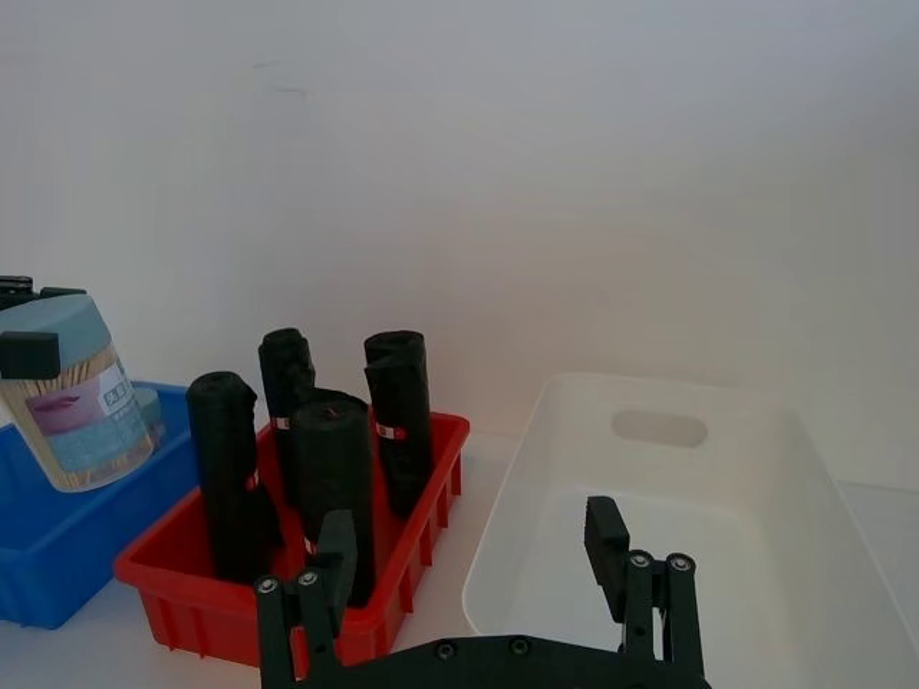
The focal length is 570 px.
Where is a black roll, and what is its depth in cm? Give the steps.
Pixel: (244, 531)
Edge pixels: (200, 484), (256, 473)
Apparent size = sqrt((256 - 200)**2 + (484 - 473)**2) = 57 px
Physical size ~ 3.7 cm
Distance from the camera = focal length * physical size / apparent size = 570 * 3.7 / 57 = 37.0 cm
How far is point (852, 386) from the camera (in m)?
0.50
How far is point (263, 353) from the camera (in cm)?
45.1
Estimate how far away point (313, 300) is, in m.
0.63
